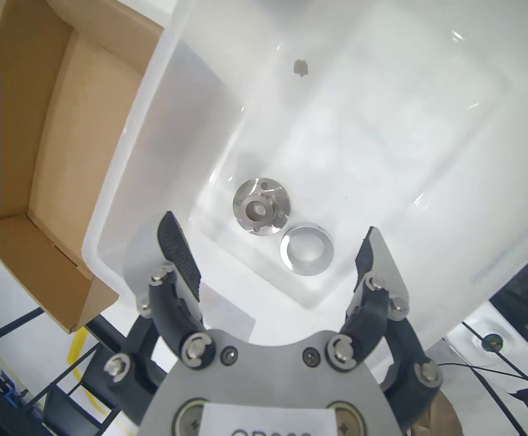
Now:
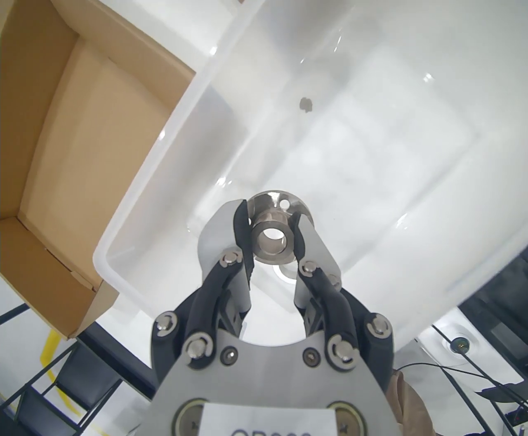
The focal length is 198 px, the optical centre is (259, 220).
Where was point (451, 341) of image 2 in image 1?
[483, 338]
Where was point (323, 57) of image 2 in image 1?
[318, 11]
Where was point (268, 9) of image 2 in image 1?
out of view
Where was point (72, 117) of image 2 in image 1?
[68, 108]
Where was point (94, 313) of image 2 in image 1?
[95, 307]
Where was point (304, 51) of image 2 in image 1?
[295, 5]
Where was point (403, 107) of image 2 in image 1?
[414, 58]
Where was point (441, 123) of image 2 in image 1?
[461, 73]
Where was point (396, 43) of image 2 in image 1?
out of view
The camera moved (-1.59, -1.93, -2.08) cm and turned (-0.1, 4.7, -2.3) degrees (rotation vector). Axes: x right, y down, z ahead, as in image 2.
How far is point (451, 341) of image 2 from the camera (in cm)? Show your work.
Match in image 1: (483, 338)
Lens distortion: too large to triangulate
Estimated depth ≈ 46.9 cm
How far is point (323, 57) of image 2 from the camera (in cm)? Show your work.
Match in image 1: (318, 11)
Lens distortion: too large to triangulate
Estimated depth ≈ 16.8 cm
